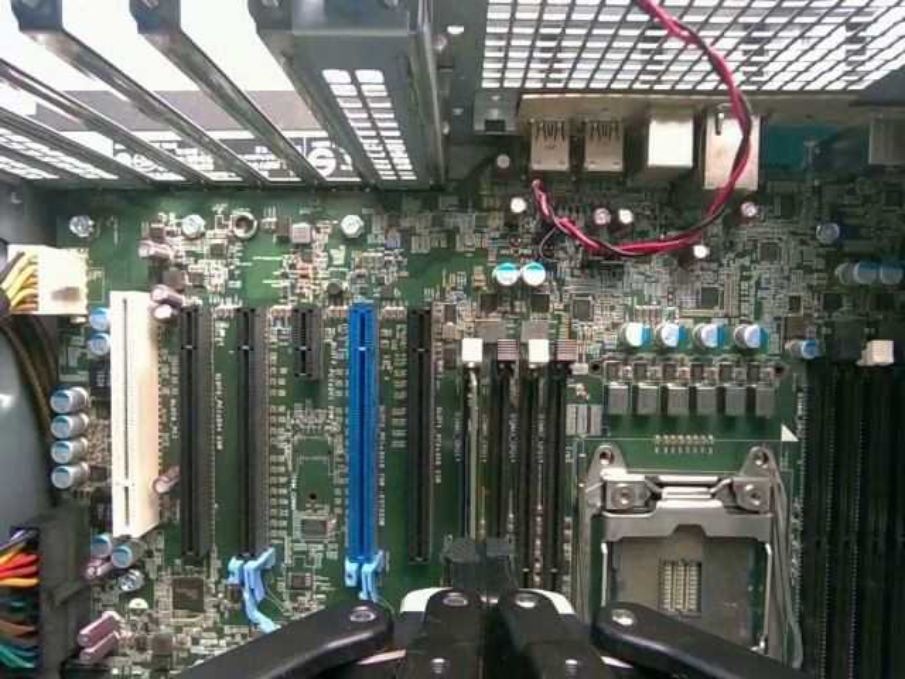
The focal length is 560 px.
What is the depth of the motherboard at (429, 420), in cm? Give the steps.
Actual size: about 27.2 cm
Endpoints: (82, 428), (806, 412)
Size in pixels = sqrt((806 - 82)^2 + (428 - 412)^2) = 724 px
Distance from the camera = focal length * actual size / size in pixels = 560 * 27.2 / 724 = 21.0 cm
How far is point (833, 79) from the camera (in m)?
0.158
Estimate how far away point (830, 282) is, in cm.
20.3
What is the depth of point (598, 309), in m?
0.205
